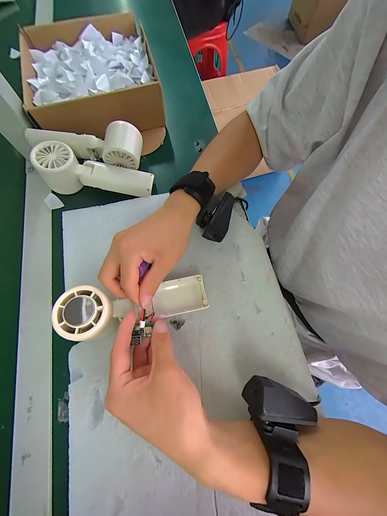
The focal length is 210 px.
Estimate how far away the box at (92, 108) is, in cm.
37.5
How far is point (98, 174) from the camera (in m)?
0.292
